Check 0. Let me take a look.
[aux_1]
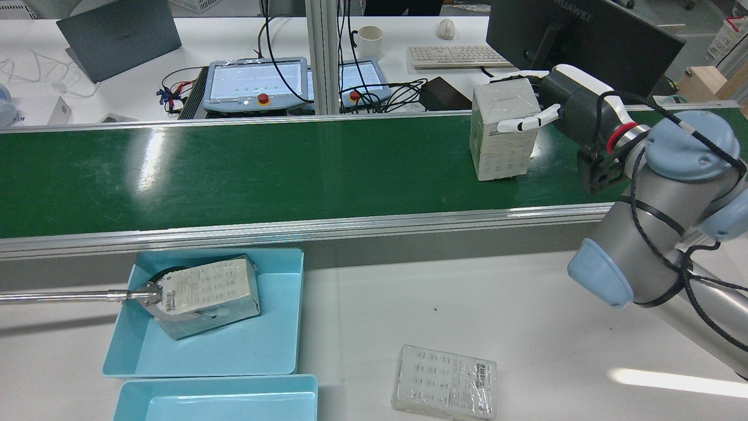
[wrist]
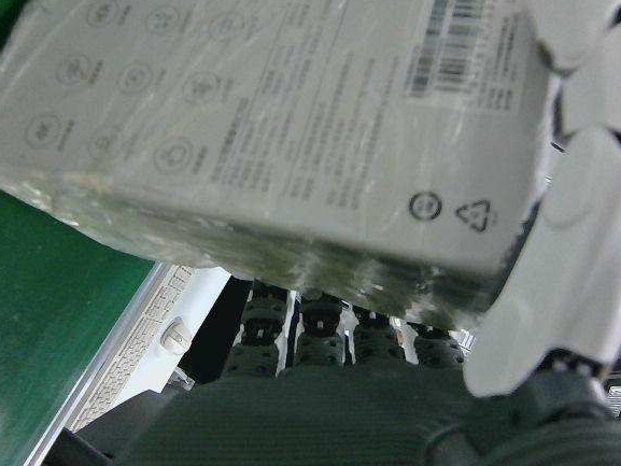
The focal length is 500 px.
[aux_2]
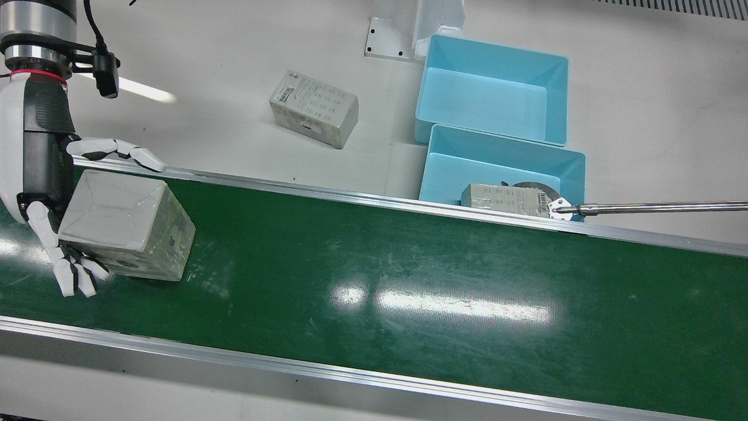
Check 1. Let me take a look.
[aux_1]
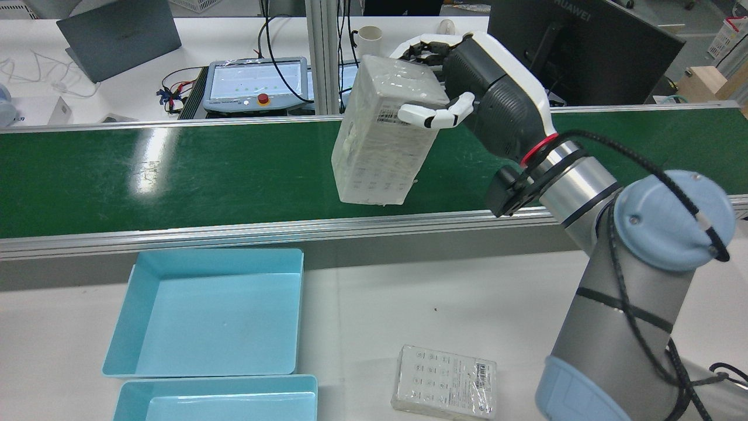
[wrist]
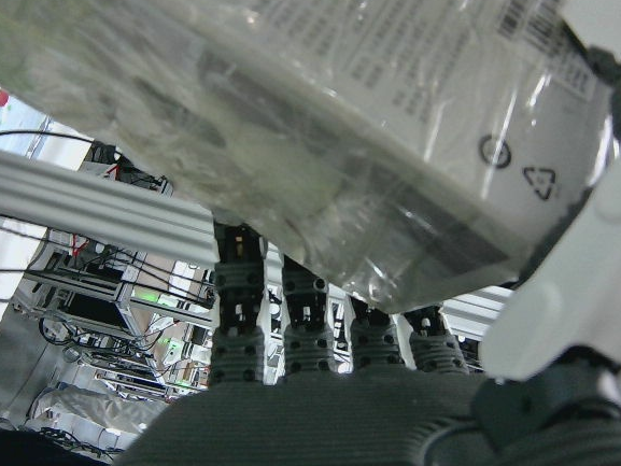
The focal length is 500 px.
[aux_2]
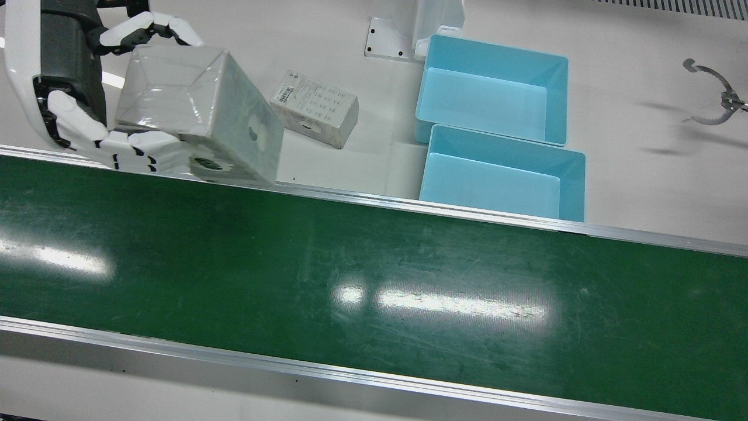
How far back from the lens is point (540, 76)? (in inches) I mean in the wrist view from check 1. around 4.1 inches
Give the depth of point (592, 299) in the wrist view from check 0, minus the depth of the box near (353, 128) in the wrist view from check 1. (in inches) -0.9 inches
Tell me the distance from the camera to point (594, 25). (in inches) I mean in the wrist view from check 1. around 4.1 inches
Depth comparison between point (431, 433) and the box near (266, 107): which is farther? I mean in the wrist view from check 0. the box near (266, 107)
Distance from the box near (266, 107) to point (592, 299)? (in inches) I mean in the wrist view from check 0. around 3.0 inches
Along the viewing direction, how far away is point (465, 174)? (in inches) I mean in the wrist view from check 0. around 3.9 inches
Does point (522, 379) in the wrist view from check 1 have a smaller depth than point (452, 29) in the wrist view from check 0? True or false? true
